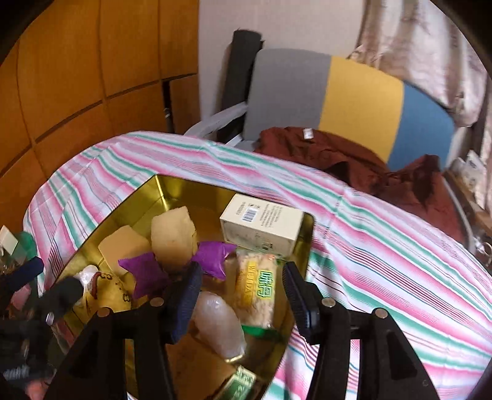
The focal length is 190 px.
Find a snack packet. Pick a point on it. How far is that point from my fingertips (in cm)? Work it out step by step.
Where the fingertips would meet: pixel (243, 267), depth ~ 12.9 cm
Snack packet: pixel (253, 303), depth ~ 17.7 cm
Forward = object depth - fingertip depth = 17.7 - 12.9 = 4.8 cm
Right of the fingertips ~ 1.1 cm
Down from the fingertips ~ 5.3 cm
Distance = sqrt(forward**2 + right**2 + down**2) = sqrt(4.8**2 + 1.1**2 + 5.3**2) = 7.2 cm
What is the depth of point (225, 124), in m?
0.716
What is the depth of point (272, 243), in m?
0.213
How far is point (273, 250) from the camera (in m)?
0.220
